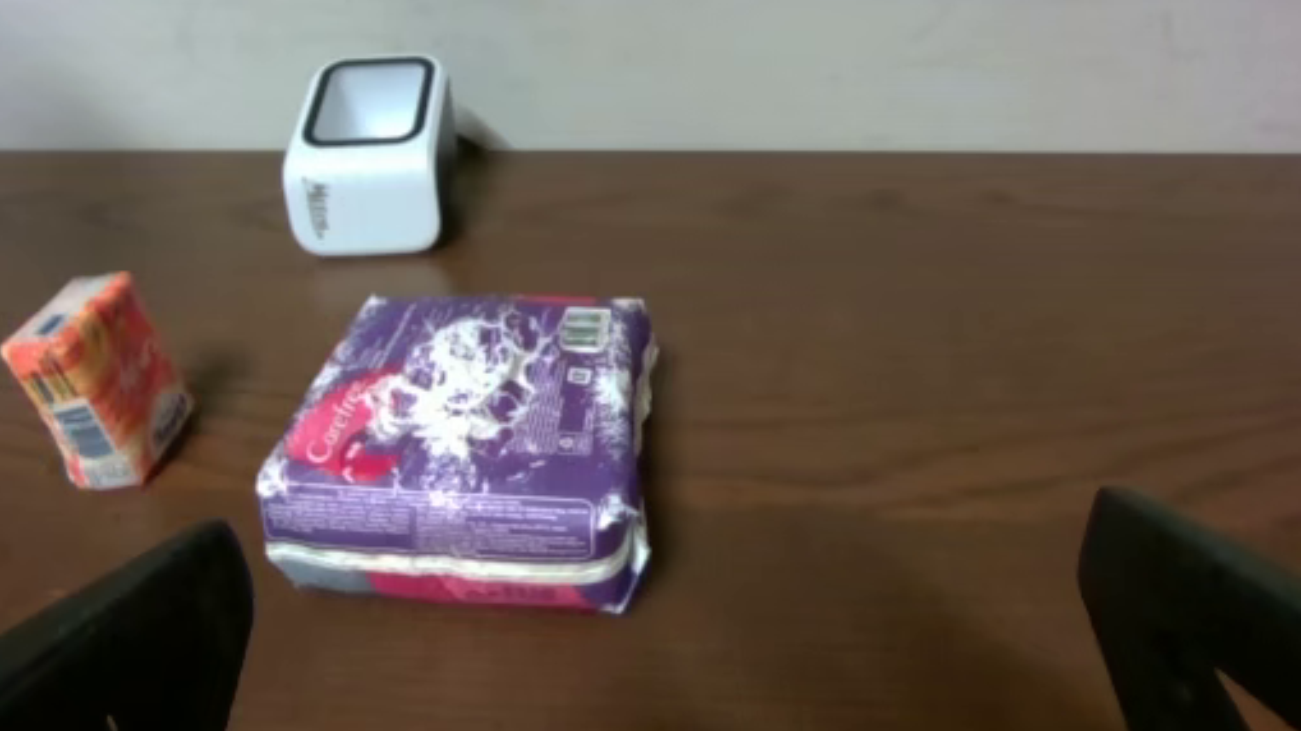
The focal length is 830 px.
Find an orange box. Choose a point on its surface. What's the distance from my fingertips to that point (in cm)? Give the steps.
Where the fingertips would meet: pixel (642, 582), depth ~ 9.5 cm
Orange box: pixel (85, 359), depth ~ 30.6 cm
Ahead = object depth - fingertip depth = 30.6 - 9.5 = 21.1 cm
Right of the fingertips ~ -20.7 cm
Down from the fingertips ~ -0.5 cm
Distance = sqrt(ahead**2 + right**2 + down**2) = sqrt(21.1**2 + (-20.7)**2 + (-0.5)**2) = 29.6 cm
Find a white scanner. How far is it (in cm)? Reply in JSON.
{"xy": [371, 144], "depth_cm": 46.5}
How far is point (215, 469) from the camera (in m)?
0.344
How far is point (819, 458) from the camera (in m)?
0.337
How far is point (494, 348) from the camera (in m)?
0.306
